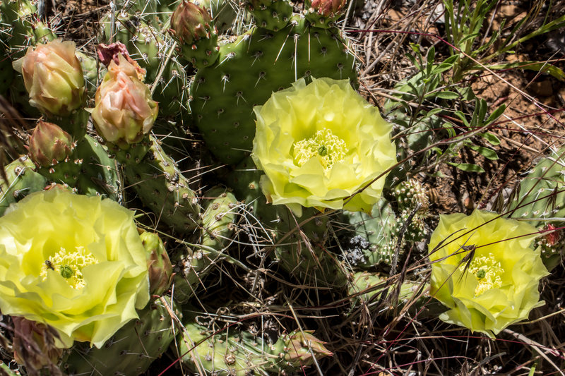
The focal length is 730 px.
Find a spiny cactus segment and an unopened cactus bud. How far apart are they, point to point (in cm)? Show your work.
Spiny cactus segment: at (260, 80), depth: about 42.2 cm
Unopened cactus bud: at (123, 106), depth: about 34.5 cm
Gap in the image plane: about 6.7 cm
Depth gap = 42.2 - 34.5 = 7.7 cm
Straight-line distance = sqrt(gap in the image plane^2 + depth gap^2) = sqrt(6.7^2 + 7.7^2) = 10.2 cm
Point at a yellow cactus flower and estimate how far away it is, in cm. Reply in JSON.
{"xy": [322, 147], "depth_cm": 37.9}
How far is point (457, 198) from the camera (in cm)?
54.9
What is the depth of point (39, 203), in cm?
34.3
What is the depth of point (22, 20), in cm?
44.8
